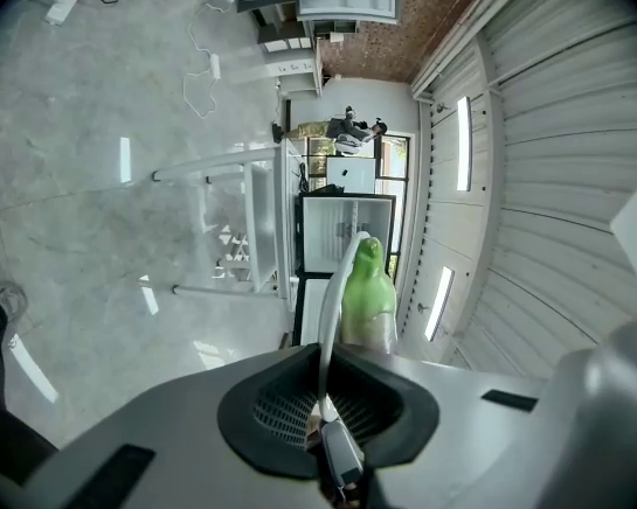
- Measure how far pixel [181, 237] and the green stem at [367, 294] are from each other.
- 1304 mm.
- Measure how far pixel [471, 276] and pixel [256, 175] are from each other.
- 2555 mm.
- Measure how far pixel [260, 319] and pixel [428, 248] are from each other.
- 3379 mm.
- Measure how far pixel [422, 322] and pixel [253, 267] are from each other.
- 3686 mm.
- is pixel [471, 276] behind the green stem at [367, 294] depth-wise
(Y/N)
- Y.
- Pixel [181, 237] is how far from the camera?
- 1003 mm.
